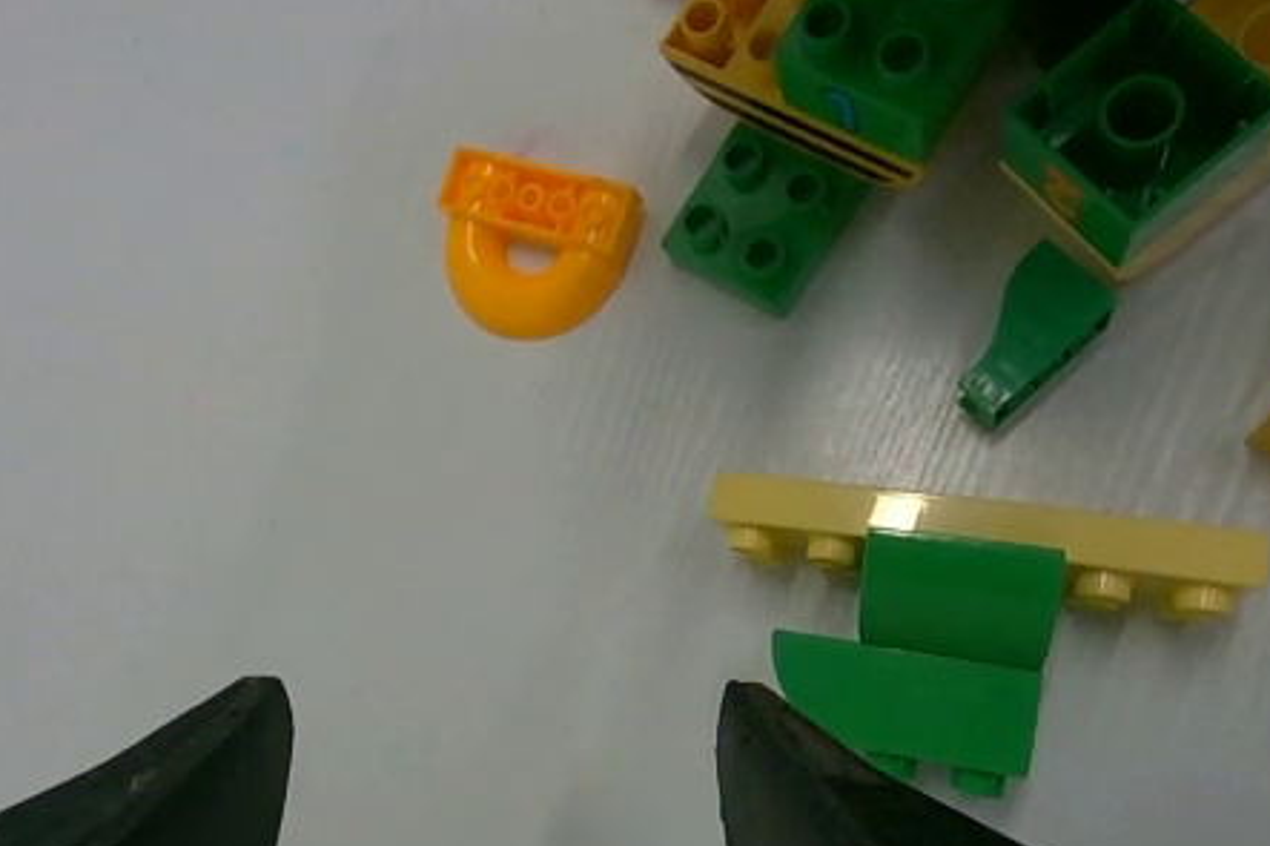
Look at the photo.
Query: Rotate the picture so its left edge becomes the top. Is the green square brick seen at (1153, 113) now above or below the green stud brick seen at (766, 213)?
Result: below
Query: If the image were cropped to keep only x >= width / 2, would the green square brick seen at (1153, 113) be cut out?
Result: no
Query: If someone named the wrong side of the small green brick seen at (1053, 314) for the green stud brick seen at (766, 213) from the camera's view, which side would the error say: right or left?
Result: right
